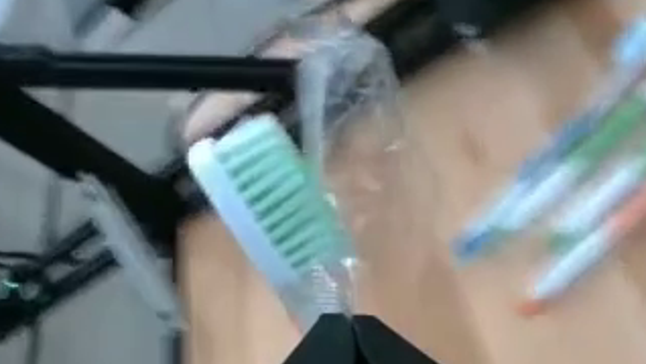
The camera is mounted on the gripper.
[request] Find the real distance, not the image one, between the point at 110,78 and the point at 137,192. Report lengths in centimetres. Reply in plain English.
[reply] Between the point at 110,78 and the point at 137,192, the distance is 12.5 centimetres.
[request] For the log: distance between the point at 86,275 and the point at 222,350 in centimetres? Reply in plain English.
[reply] Measured point to point, the point at 86,275 and the point at 222,350 are 21.9 centimetres apart.
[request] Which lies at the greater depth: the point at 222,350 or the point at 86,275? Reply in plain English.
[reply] Of the point at 222,350 and the point at 86,275, the one sitting further away is the point at 86,275.
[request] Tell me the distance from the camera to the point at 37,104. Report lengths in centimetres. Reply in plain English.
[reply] The depth of the point at 37,104 is 48.9 centimetres.
